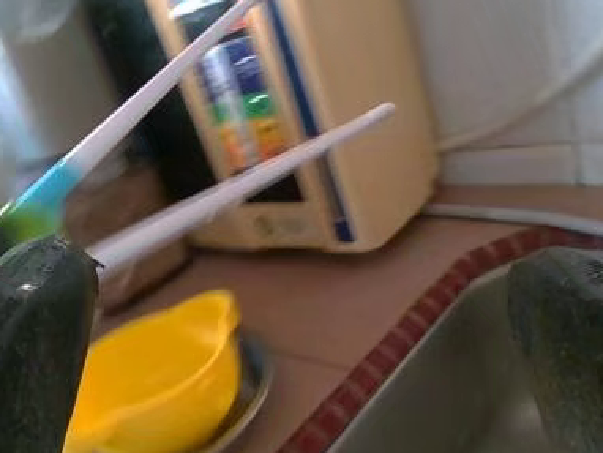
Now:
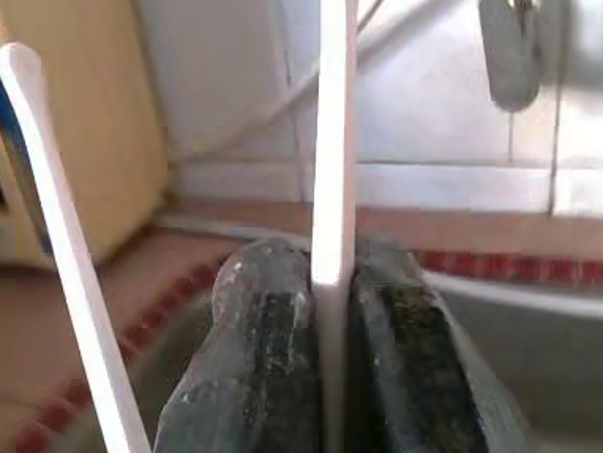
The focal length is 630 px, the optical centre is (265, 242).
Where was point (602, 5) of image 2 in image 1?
out of view
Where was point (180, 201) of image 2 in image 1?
[450, 189]
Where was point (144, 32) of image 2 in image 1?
[415, 33]
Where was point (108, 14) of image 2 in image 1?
[387, 21]
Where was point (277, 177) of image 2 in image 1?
[552, 160]
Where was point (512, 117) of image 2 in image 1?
out of view
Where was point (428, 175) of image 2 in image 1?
out of view
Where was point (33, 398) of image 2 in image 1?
[337, 360]
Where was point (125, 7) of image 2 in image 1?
[400, 12]
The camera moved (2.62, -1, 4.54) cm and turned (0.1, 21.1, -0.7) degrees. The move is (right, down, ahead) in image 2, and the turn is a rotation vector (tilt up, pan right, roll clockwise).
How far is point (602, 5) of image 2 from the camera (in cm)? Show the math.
Match in image 1: out of view, so can't triangulate
Depth by eye ≈ 38.2 cm
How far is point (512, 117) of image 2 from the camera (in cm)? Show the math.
Match in image 1: out of view, so can't triangulate
Depth by eye ≈ 43.3 cm
